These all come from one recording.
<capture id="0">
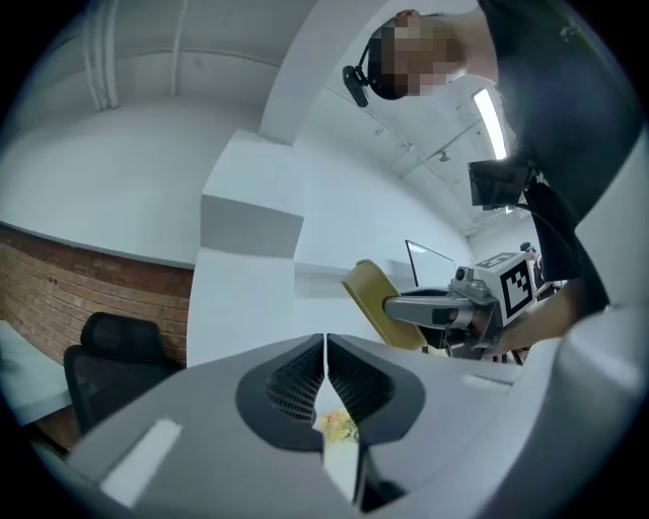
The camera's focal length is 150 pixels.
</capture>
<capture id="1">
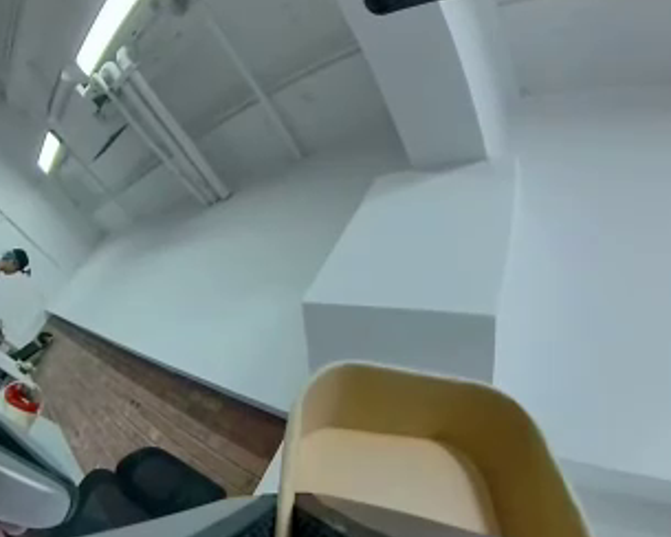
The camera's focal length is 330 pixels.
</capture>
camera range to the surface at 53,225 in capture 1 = 4005 millimeters.
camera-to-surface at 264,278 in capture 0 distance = 599 millimeters.
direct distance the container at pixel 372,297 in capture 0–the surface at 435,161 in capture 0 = 2529 millimeters.
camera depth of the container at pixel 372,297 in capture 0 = 198 millimeters.
